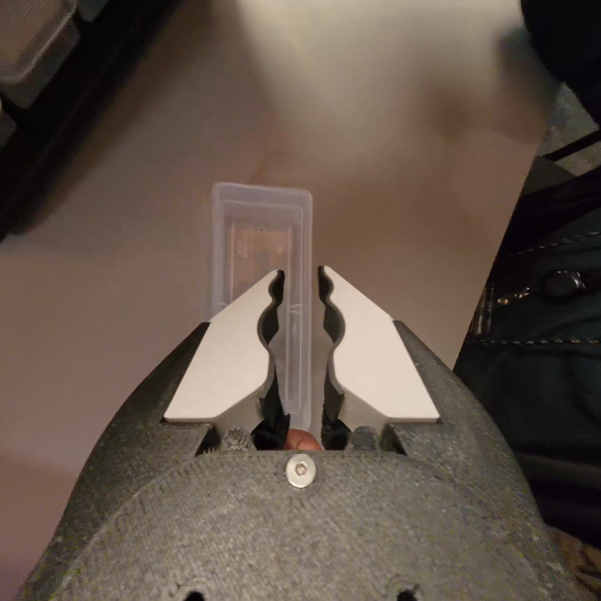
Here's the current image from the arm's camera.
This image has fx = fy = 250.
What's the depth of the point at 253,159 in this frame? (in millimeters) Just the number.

185

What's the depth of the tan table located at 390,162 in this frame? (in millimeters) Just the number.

214

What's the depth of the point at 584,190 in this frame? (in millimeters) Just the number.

290

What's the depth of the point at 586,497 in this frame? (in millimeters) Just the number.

218

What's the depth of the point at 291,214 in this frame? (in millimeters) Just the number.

182

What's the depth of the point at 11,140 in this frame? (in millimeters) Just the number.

132

